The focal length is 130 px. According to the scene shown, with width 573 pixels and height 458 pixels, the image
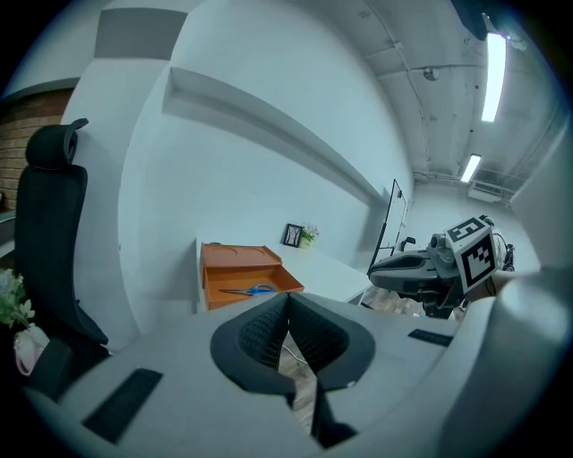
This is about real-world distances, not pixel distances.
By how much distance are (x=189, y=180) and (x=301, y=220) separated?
888 millimetres

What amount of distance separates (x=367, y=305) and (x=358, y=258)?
0.823m

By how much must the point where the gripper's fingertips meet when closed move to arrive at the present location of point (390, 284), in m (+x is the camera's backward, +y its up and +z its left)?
(-0.055, -0.029, -0.145)

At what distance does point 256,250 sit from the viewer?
57.5 cm

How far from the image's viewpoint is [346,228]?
1671 millimetres

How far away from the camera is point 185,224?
0.680m

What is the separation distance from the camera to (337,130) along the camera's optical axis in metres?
0.968

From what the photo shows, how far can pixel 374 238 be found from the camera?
2.462 meters

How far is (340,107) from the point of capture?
0.940 meters

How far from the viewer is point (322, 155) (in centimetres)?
113.1

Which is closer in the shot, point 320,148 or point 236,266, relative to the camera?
point 236,266

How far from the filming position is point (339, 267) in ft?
2.772

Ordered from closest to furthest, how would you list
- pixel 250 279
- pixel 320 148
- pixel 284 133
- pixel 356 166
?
pixel 250 279, pixel 284 133, pixel 320 148, pixel 356 166

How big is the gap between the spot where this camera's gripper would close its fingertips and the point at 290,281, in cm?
35.7

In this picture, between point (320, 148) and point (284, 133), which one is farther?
point (320, 148)

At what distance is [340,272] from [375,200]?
6.380 ft

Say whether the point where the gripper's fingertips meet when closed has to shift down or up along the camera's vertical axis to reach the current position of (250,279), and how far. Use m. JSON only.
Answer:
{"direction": "down", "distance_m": 0.130}

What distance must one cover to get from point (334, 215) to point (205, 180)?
126.1cm

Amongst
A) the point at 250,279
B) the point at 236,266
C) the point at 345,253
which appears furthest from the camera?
the point at 345,253

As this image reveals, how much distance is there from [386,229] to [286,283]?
196.8 centimetres

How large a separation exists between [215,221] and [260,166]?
1.520ft

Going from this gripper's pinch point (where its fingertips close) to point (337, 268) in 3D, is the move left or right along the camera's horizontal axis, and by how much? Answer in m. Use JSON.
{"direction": "right", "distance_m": 0.304}

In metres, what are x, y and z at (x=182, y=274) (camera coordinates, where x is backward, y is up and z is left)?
(-0.724, -0.297, 0.687)

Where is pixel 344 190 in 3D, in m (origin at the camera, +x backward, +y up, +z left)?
(-1.466, 0.447, -0.650)

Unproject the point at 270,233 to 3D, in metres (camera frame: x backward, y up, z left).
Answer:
(-1.034, -0.041, 0.132)

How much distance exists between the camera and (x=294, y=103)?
2.257 feet

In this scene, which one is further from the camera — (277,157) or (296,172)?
(296,172)
